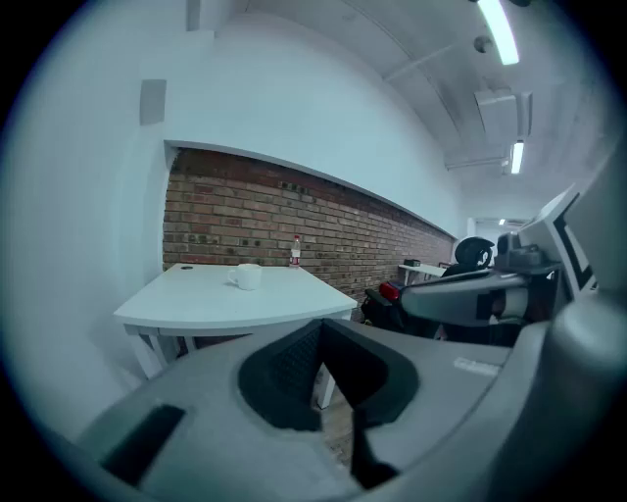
Question: Locate the cup with one point.
Answer: (245, 276)

